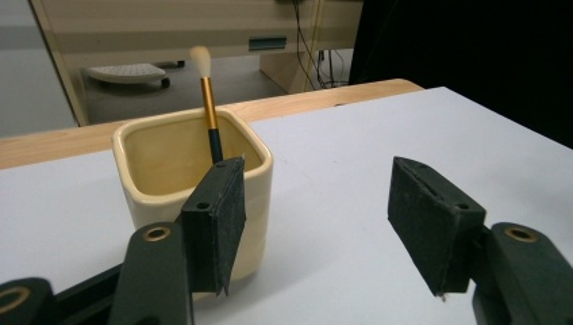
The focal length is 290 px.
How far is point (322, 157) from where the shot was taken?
367 millimetres

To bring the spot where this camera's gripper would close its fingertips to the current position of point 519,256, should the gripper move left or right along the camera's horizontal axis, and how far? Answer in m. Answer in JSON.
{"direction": "right", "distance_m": 0.036}

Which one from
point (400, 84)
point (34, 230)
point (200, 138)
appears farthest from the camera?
point (400, 84)

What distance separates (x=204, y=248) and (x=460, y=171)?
39.5cm

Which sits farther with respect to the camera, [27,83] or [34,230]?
[27,83]

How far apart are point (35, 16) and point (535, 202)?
140.7 cm

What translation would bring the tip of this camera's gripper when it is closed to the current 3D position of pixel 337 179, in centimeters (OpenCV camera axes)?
(4.9, 1.3, 22.4)

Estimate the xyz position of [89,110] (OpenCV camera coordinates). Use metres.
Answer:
(-0.986, -0.261, 1.464)

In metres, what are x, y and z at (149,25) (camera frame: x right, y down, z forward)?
(-0.553, -0.556, 1.180)

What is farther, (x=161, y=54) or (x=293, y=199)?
(x=161, y=54)

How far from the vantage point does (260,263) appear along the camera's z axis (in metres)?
0.227

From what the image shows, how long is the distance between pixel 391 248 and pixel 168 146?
21.0 centimetres

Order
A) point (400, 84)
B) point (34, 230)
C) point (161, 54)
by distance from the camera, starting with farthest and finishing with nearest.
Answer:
point (161, 54) → point (400, 84) → point (34, 230)

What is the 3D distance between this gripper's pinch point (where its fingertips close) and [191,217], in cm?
5.5

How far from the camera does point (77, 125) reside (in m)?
1.233

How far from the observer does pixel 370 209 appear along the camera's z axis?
30.4cm

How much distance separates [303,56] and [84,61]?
103.6cm

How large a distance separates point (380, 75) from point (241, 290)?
4.956ft

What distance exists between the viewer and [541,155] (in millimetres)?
435

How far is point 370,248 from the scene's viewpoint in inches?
10.41

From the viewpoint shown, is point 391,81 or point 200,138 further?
point 391,81

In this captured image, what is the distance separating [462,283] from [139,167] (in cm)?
19.7

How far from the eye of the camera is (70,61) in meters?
1.124

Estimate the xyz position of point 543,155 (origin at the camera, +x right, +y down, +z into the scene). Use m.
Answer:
(0.389, -0.011, 0.436)

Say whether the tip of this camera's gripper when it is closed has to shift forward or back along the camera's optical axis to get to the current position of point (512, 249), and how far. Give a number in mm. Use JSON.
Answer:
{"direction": "back", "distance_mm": 53}

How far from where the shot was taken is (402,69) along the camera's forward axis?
1585mm

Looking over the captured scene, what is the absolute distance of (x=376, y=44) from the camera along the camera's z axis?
1.400 meters
